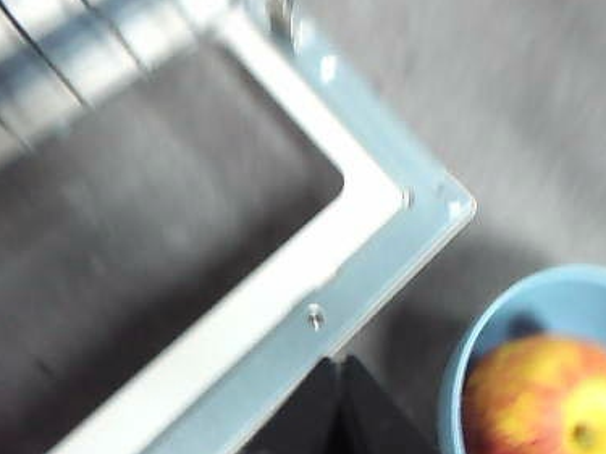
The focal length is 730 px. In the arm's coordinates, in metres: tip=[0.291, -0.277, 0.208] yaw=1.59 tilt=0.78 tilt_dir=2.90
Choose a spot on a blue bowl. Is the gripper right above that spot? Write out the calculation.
Blue bowl: at (589, 302)
Where the gripper would land: (225, 449)
Error right in the image ≈ 0.148 m
Error up in the image ≈ 0.059 m
Image right, in the arm's axes = (cos(yaw), sin(yaw)) = (cos(1.59), sin(1.59)) = (-0.019, 1.000)
Image up, in the arm's axes = (-sin(yaw), cos(yaw)) = (-1.000, -0.019)
Move = error right × image right + error up × image up = 0.148 × (-0.019, 1.000) + 0.059 × (-1.000, -0.019) = (-0.062, 0.147) m
Target = tip + move = (0.291, -0.277) + (-0.062, 0.147) = (0.229, -0.130) m
Length of the move = √((-0.062)² + 0.147²) = 0.160 m
Lined up (within 0.02 m)? 0.160 ≥ 0.02, so no
